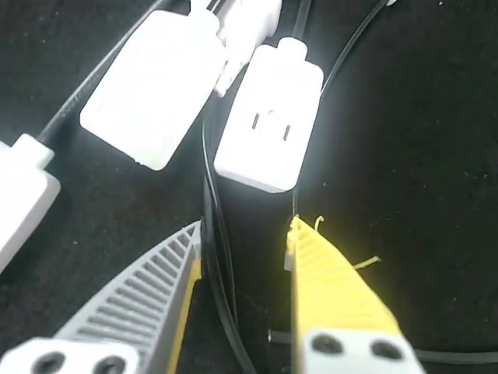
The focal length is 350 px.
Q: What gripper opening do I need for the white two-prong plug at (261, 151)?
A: 3.1 cm
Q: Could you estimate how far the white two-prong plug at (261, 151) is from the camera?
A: 12.7 cm
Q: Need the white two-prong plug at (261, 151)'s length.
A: 5.9 cm
